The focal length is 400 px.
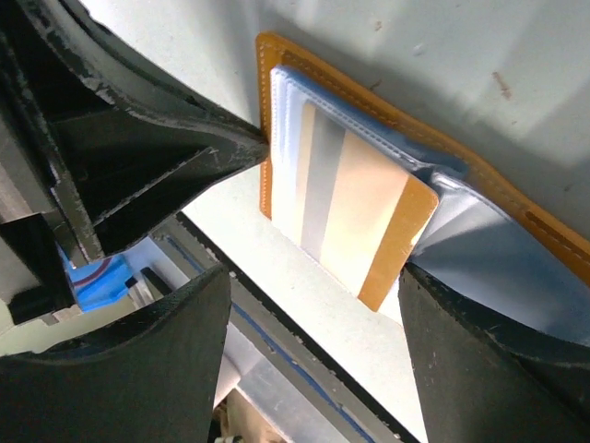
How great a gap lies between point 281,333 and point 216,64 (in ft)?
0.776

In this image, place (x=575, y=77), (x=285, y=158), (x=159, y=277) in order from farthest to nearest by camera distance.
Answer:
(x=159, y=277) → (x=285, y=158) → (x=575, y=77)

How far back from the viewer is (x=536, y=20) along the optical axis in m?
0.079

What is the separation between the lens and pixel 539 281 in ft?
0.354

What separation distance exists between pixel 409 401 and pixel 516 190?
0.608 ft

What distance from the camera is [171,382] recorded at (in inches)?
3.50

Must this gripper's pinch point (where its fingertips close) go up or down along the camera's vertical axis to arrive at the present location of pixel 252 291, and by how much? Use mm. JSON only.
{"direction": "down", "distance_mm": 40}

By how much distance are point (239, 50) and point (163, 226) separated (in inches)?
10.70

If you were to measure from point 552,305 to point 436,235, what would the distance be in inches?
1.50

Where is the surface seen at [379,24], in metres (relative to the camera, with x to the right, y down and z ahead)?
(0.023, -0.053, 0.105)

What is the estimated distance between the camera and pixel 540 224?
10.2cm

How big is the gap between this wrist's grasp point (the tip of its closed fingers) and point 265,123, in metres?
0.062

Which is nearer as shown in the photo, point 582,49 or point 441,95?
point 582,49

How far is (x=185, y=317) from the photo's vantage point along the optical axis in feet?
0.320

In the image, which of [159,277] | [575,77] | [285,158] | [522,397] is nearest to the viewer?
[522,397]

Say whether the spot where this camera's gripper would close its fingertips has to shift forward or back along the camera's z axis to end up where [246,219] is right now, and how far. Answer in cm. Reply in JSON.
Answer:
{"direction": "forward", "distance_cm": 9.8}

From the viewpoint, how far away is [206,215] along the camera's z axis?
29.4 cm

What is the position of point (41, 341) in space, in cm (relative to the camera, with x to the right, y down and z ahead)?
(-101.0, 48.1, 162.2)

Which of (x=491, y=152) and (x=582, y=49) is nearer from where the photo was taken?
(x=582, y=49)

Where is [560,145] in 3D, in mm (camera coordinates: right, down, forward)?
(63, -18, 90)

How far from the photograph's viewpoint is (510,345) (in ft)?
0.233

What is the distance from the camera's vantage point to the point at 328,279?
21.8 cm

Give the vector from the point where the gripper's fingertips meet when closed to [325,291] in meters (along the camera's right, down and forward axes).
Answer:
(0.011, 0.023, 0.081)

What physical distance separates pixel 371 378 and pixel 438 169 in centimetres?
19.7

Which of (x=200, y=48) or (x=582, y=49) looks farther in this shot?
(x=200, y=48)

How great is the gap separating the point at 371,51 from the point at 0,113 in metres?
0.089

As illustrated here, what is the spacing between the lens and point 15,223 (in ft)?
0.343
